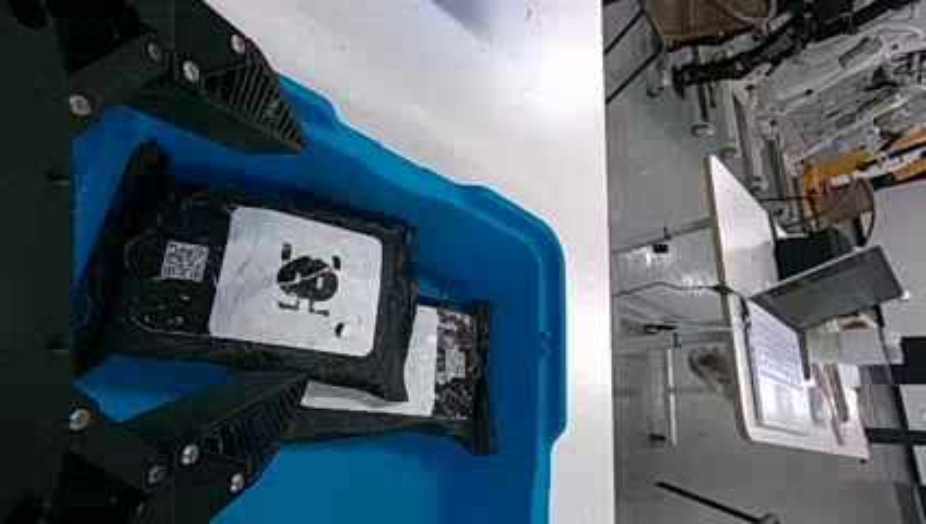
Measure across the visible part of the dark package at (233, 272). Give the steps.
Physical size ≈ 12.3 cm
Edge pixels: (121, 253), (413, 304)
Apparent size = √((413 - 121)² + (304 - 253)²) = 296 px
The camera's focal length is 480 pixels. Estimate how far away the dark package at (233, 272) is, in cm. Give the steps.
Distance from the camera = focal length × physical size / apparent size = 480 × 12.3 / 296 = 19.9 cm
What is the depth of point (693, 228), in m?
1.104
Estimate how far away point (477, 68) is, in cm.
39.6
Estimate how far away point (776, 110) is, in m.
4.245
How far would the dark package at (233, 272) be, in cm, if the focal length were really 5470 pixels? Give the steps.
Distance from the camera = focal length × physical size / apparent size = 5470 × 12.3 / 296 = 227.3 cm
